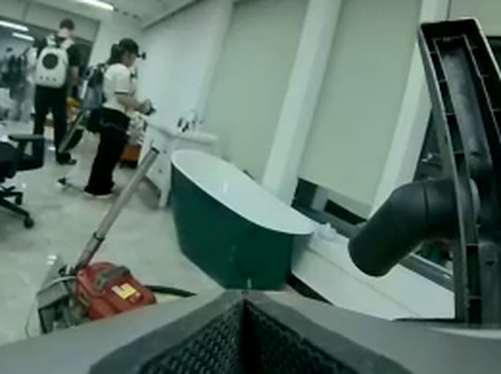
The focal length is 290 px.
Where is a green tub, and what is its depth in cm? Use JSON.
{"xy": [233, 227], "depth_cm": 165.6}
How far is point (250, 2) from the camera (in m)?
3.309
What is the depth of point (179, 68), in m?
4.168
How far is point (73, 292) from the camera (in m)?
0.782
